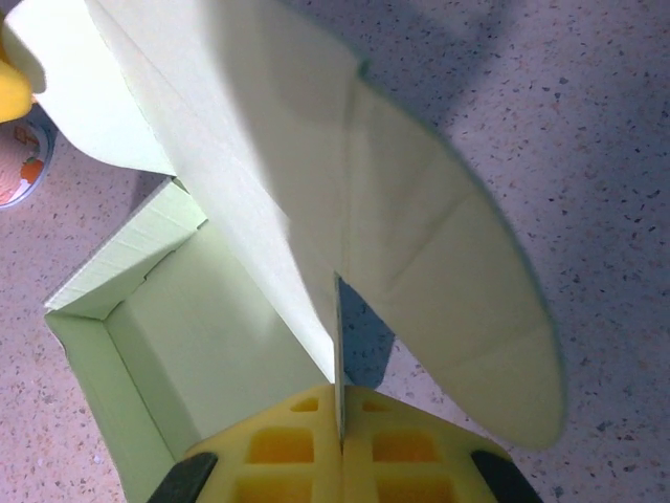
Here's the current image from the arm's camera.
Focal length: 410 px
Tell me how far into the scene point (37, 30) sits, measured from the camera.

~6.1in.

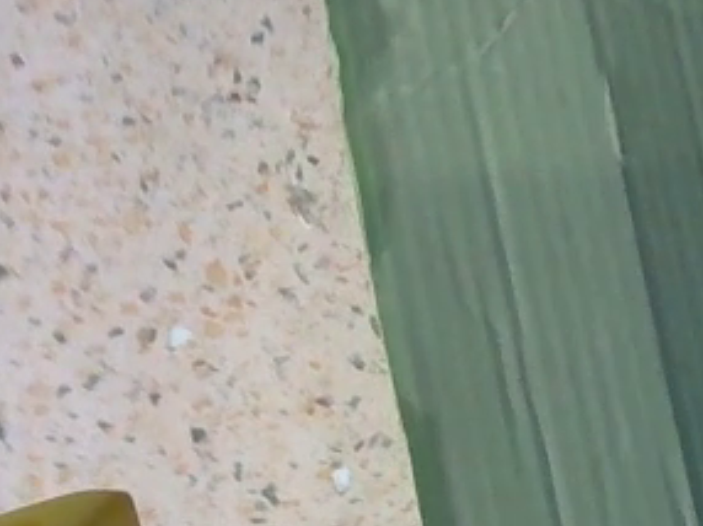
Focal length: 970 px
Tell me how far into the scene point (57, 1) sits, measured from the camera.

~7.7in.

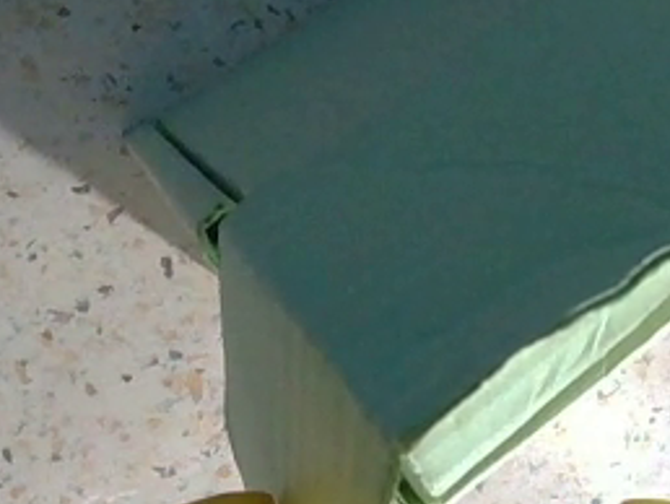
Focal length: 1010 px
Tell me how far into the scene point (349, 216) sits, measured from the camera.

~3.3in.

